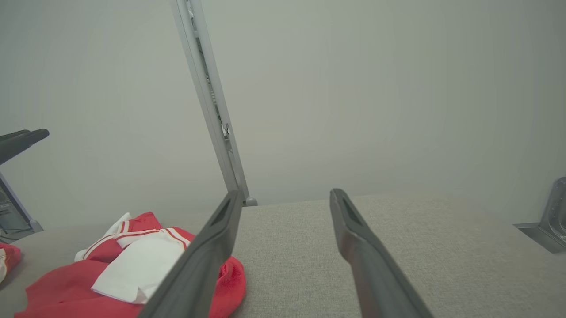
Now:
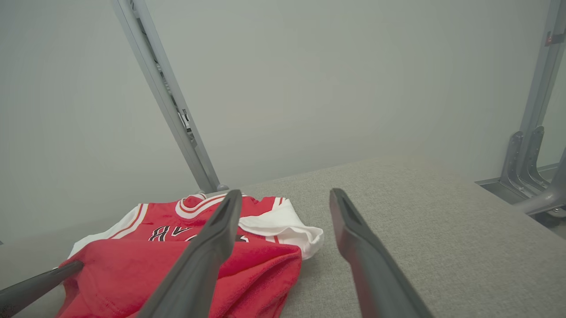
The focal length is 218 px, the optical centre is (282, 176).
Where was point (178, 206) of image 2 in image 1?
hidden
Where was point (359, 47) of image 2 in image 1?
[403, 78]
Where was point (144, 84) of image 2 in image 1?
[194, 97]
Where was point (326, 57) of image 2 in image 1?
[368, 85]
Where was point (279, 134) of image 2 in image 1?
[313, 155]
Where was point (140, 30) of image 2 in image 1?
[198, 48]
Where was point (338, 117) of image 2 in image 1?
[374, 144]
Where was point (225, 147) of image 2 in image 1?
[259, 161]
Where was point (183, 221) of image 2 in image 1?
hidden
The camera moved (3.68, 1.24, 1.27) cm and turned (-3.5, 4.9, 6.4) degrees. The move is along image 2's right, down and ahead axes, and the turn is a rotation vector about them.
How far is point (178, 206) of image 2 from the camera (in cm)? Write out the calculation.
Same point in image 1: hidden, so can't triangulate
Depth by eye ≈ 34.4 cm
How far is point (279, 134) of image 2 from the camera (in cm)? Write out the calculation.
Same point in image 1: (313, 155)
Lens distortion: small
Without the rotation = (313, 155) rotated by (3.5, -4.9, -6.4) degrees = (291, 139)
Shift in x = 291 - 279 = 12 px
Pixels from centre = 291 - 282 = 9 px
Depth = (focal length · move right - pixels from centre · move ahead) / shift = (218 · 3.68 - 9 · 1.27) / 12 = (802.24 - 11.43) / 12 = 790.81 / 12 = 65.9 cm
